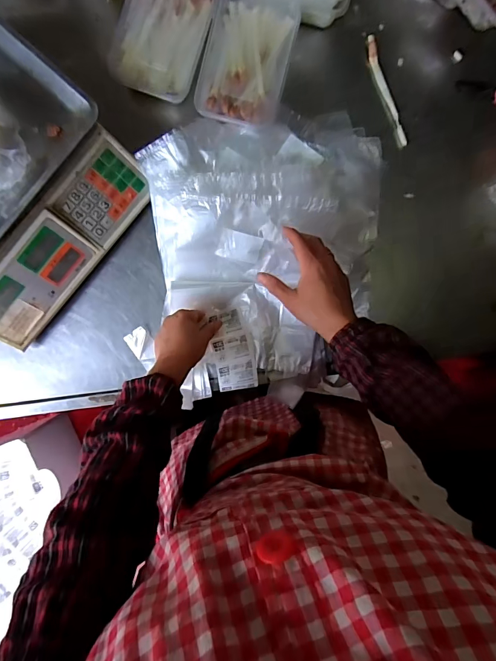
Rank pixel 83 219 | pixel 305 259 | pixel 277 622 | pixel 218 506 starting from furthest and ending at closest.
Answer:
pixel 83 219 > pixel 305 259 > pixel 218 506 > pixel 277 622

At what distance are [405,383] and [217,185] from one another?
0.330 metres

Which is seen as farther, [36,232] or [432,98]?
[432,98]

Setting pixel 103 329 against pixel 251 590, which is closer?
pixel 251 590

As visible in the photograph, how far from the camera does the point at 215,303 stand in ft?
1.828

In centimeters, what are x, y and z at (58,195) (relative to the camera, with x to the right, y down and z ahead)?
(-24.2, -17.2, 47.4)

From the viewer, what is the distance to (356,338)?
41.1cm

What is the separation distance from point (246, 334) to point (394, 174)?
0.324m

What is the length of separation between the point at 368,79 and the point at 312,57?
90mm

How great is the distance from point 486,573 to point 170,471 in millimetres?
336

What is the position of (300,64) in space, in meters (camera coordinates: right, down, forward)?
(0.077, -0.395, 0.571)

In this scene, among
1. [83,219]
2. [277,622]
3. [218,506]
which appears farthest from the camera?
[83,219]

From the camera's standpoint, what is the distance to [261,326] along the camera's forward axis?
1.840 ft

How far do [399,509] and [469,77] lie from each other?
23.52 inches

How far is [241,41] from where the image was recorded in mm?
506

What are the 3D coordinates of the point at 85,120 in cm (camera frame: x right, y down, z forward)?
(-19.1, -24.7, 44.0)

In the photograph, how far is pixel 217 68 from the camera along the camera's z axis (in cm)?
50.9

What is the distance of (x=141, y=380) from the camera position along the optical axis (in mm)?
411

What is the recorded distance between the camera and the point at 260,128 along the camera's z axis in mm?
515

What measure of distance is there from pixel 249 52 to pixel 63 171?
0.290m

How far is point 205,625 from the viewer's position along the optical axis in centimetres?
20.0

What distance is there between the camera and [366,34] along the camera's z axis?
543 millimetres
